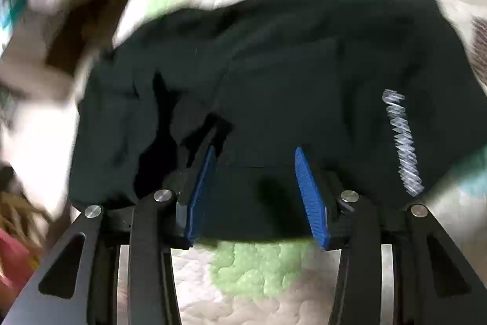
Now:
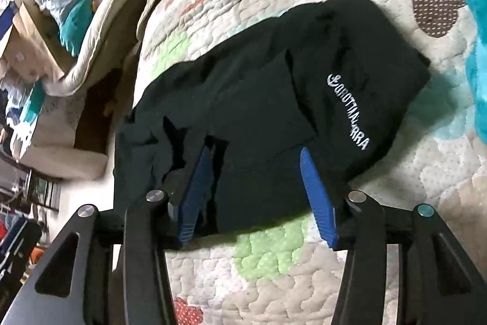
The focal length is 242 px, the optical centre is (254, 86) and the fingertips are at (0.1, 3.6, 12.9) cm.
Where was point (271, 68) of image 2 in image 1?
[311, 53]
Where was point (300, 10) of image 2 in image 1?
out of view
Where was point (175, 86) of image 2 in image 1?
[178, 31]
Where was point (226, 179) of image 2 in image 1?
[222, 173]
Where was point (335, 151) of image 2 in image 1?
[374, 182]
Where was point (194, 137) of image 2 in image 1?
[189, 108]
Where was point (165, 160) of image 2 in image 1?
[147, 128]
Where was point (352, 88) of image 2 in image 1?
[413, 116]
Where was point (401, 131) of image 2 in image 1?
[441, 178]
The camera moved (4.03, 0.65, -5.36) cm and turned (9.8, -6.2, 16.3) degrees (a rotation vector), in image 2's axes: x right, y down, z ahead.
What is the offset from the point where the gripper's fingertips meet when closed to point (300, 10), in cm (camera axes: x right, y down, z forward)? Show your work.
Same point in image 1: out of view, so can't triangulate
Estimated depth: about 20.8 cm
Right of the camera: about 4.2 cm
Down from the camera: about -6.8 cm
From the fingertips = (right, down, depth) - fingertips = (4.2, -6.8, 20.8) - (0.1, 3.6, 12.9) = (4.1, -10.4, 7.9) cm
Between the fingers? no
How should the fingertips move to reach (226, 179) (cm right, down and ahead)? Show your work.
Same point in image 1: (222, 173)
Lens distortion: small
With the camera's turn undone = (222, 173) rotated by (-9.8, 6.2, -16.3) degrees = (280, 225)
Disparity in x = 280 - 226 = 54 px
Pixels from centre = 280 - 254 = 26 px
Depth = (focal length * move right - pixels from centre * move ahead) / disparity = (242 * 4.03 - 26 * (-5.36)) / 54 = (975.26 - (-139.36)) / 54 = 1114.62 / 54 = 20.6 cm
Right of the camera: about -2.5 cm
Down from the camera: about 8.4 cm
From the fingertips = (right, down, depth) - fingertips = (-2.5, 8.4, 20.6) - (0.1, 3.6, 12.9) = (-2.6, 4.8, 7.7) cm
Between the fingers? no
